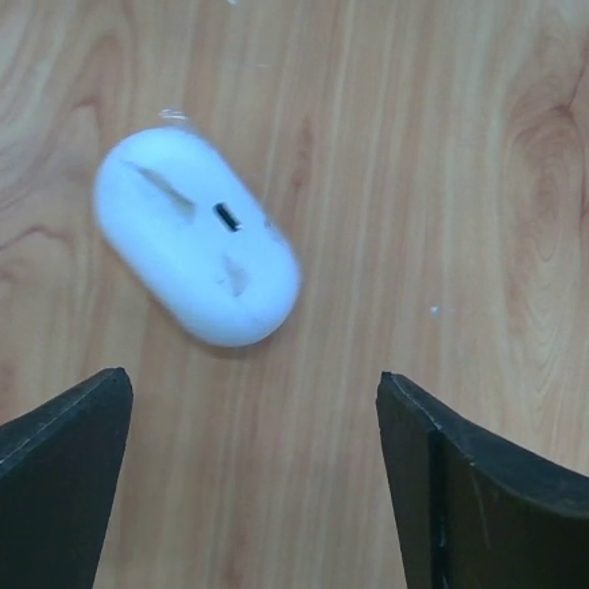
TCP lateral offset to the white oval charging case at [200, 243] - 0.6in left
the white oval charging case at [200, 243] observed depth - 6.1in
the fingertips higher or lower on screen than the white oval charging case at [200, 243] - lower
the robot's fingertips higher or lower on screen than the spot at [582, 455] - higher
